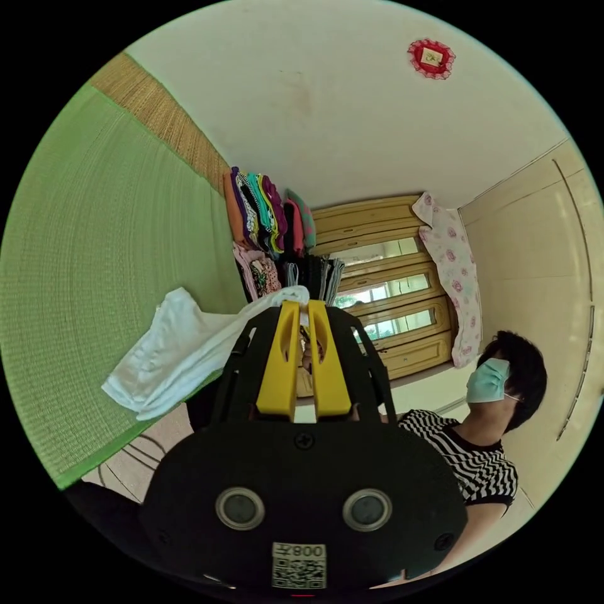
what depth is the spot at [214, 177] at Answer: around 33.6 in
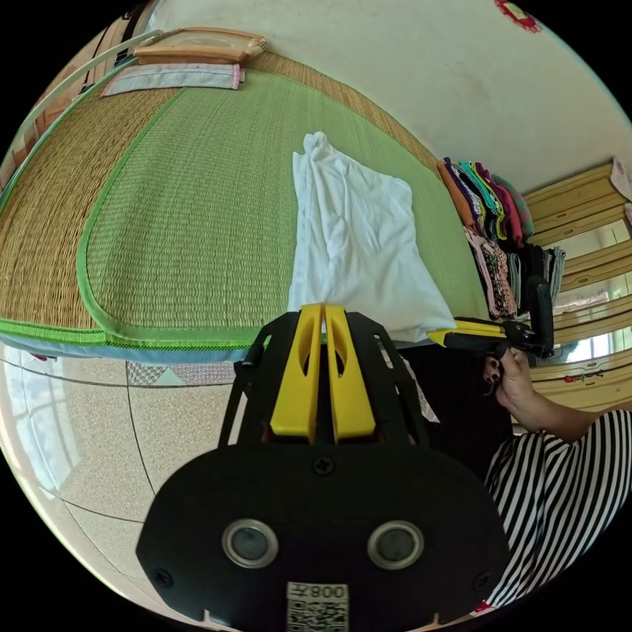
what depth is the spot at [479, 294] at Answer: around 36.4 in
